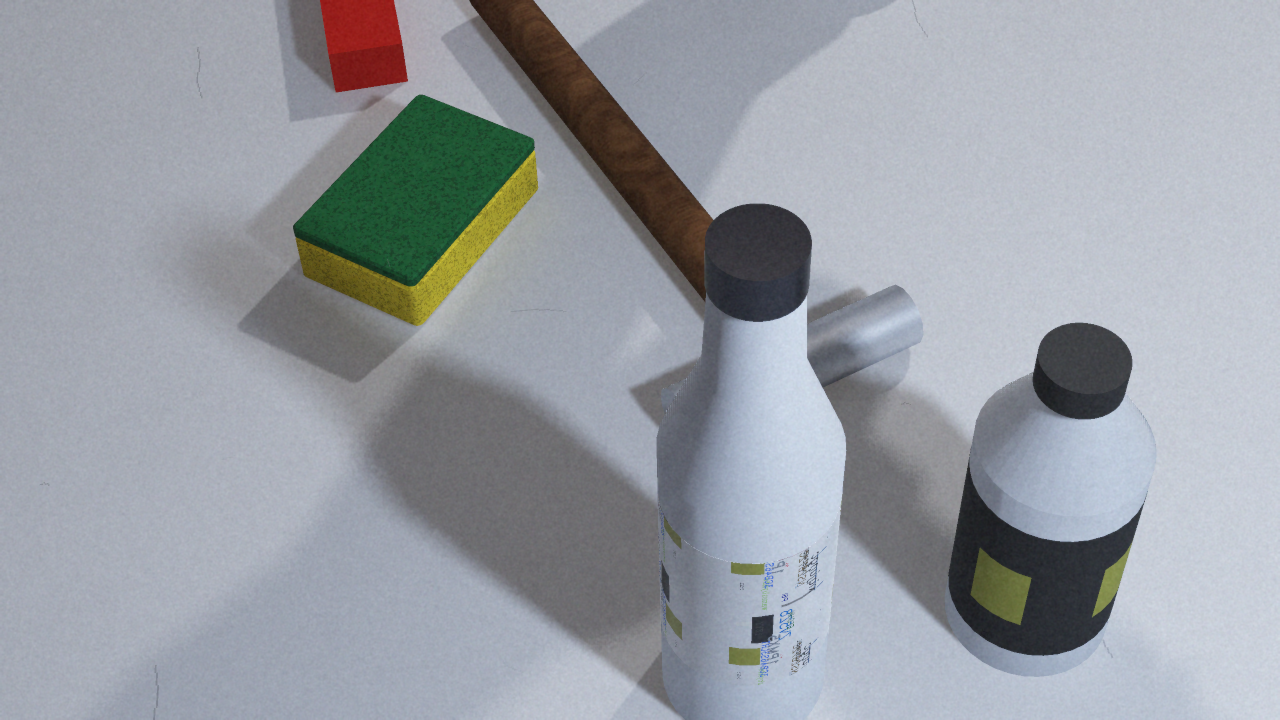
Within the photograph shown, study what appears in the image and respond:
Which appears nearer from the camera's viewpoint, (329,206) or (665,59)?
(329,206)

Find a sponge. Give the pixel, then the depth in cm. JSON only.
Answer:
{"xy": [417, 209], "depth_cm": 83.3}

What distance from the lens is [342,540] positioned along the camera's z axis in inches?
30.01

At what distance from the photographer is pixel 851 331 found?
0.792 meters

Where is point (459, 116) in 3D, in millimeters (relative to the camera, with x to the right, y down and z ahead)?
(-81, -109, 870)

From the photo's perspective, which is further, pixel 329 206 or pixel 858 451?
pixel 329 206

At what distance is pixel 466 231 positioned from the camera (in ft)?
2.738

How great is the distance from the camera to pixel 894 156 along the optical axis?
893 millimetres

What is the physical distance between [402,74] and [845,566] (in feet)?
1.118

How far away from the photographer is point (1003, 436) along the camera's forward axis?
645mm

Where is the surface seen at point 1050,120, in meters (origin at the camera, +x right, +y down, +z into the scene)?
(0.191, -0.112, 0.906)

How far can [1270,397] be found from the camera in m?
0.798

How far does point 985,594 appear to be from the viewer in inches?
27.21

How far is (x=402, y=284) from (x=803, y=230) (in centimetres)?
30.6

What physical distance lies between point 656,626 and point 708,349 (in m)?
0.195

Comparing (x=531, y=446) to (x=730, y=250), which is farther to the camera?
(x=531, y=446)

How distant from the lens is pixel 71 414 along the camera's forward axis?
806 millimetres

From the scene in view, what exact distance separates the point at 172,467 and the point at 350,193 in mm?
142
